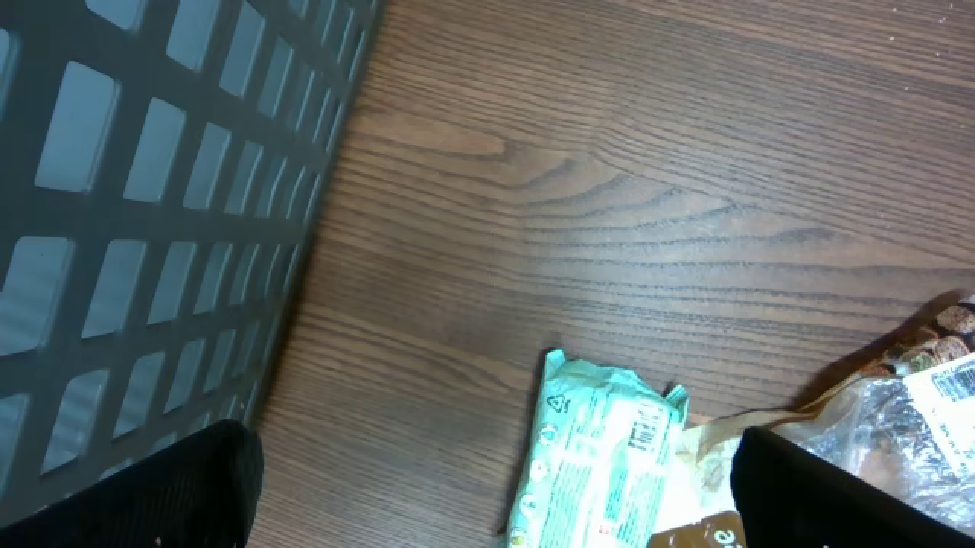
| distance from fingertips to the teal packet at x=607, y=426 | 17.9 centimeters |
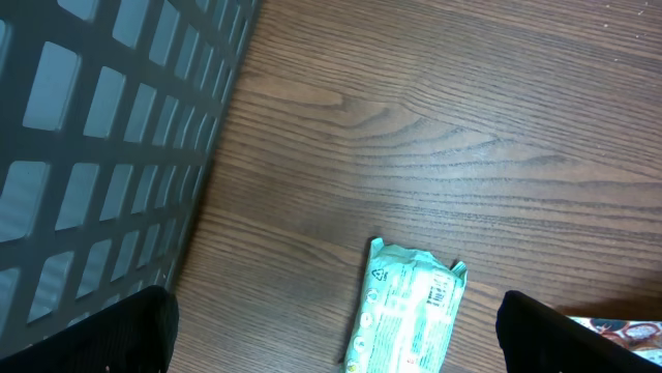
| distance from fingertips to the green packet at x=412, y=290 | 18.1 centimeters |
